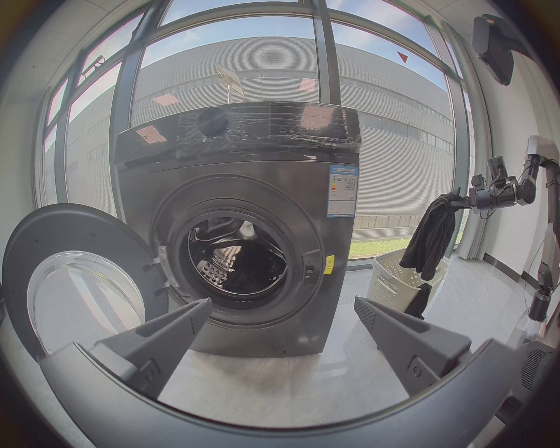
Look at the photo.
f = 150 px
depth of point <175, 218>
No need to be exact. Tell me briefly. Close to 0.30 meters.
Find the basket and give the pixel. <396, 281>
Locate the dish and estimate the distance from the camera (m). I can't spot any dish.
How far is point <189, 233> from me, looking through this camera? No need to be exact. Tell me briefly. Looks like 0.32 meters.
